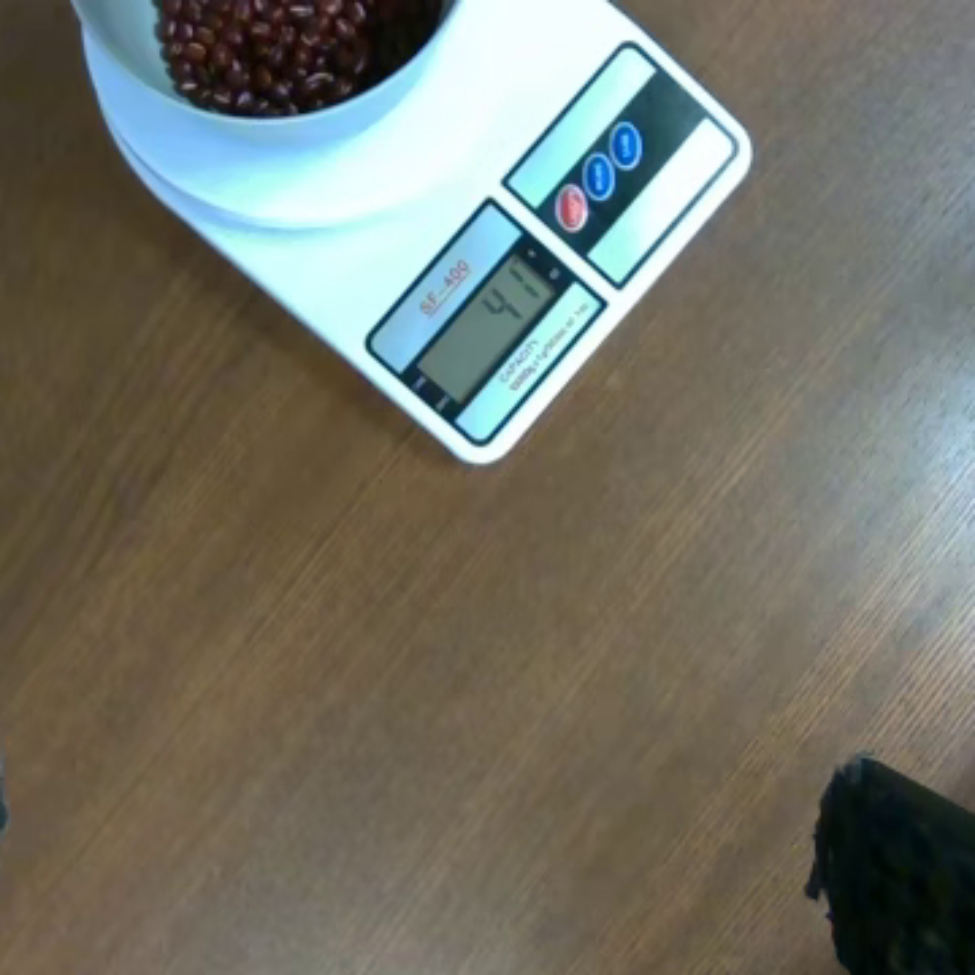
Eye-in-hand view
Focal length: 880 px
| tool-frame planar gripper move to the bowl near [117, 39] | 3.5 inches to the left, 3.1 inches up |
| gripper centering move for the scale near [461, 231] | 0.5 inches to the right, 0.7 inches up |
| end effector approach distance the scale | 9.4 inches |
